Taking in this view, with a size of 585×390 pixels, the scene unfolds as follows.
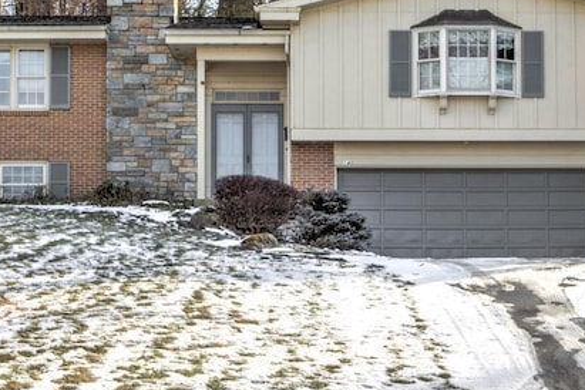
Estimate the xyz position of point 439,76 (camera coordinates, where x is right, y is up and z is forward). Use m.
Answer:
(2.75, 2.22, 19.13)

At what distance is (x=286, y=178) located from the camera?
19.9 metres

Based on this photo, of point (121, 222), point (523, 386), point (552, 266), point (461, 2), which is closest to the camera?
point (523, 386)

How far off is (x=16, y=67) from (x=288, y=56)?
18.6ft

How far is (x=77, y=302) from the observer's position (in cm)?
1040

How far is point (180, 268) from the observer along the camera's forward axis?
12.4 meters

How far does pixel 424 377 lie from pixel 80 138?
13825 millimetres

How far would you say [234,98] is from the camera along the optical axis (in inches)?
820

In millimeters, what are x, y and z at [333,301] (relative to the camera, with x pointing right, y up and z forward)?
(444, -1137, 10892)

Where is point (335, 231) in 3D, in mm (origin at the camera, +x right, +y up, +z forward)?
(650, -552, 15415)

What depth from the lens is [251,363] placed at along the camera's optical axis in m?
8.57

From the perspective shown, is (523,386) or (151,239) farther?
(151,239)

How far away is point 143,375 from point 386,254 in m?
11.6

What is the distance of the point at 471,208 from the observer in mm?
19421

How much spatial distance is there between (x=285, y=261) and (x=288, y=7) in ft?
24.1

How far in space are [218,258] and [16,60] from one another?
32.1 ft

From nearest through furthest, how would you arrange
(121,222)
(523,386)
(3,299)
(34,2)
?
1. (523,386)
2. (3,299)
3. (121,222)
4. (34,2)

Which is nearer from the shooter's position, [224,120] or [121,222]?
[121,222]

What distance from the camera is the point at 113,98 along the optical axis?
20.6 m

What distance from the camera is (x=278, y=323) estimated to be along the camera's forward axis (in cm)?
988

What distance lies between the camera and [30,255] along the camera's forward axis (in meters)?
12.6

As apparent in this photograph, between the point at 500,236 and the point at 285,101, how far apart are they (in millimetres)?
5065

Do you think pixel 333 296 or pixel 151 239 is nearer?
pixel 333 296
